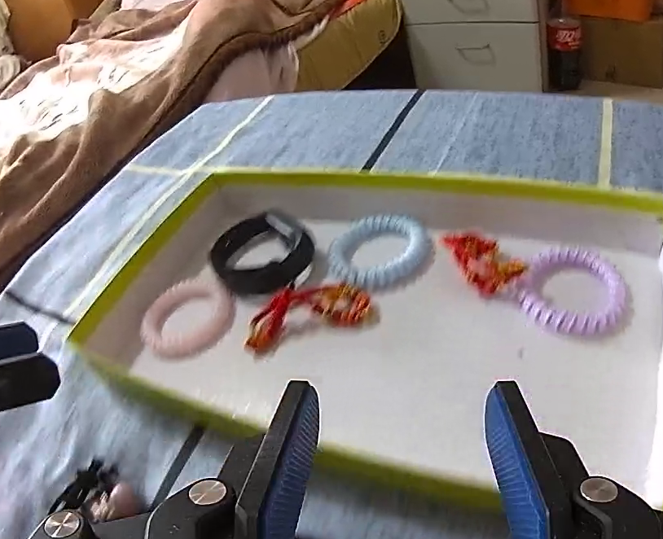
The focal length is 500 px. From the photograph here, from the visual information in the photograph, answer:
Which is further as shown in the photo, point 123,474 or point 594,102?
point 594,102

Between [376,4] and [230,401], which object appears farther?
[376,4]

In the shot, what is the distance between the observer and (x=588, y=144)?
0.955 feet

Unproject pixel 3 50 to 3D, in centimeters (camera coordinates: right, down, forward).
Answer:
(-185.7, -117.9, 214.2)

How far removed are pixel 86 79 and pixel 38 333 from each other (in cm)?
112.5

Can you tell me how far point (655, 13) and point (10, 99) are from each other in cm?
207.1

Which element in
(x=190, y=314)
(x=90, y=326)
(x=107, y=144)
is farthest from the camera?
(x=107, y=144)

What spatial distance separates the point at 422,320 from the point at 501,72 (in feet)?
4.18

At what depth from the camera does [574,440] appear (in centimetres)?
16.4

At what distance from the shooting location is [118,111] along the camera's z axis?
787 mm

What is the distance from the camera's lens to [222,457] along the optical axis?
0.20 m

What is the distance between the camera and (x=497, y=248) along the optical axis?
0.764 feet

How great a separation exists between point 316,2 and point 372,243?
1136mm

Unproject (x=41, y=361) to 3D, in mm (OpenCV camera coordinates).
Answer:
(-113, 34, 169)

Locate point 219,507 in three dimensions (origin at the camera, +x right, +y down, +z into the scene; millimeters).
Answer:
(-19, 38, 73)

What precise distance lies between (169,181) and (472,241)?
0.27 m

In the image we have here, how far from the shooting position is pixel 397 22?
1.28 metres

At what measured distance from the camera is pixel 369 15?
3.874 feet

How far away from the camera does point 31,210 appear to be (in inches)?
24.26

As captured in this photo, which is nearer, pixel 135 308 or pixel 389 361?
pixel 389 361

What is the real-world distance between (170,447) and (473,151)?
0.26 meters

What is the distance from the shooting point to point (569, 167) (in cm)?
28.1

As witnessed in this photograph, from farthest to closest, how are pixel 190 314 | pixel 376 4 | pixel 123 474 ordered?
pixel 376 4 > pixel 190 314 > pixel 123 474
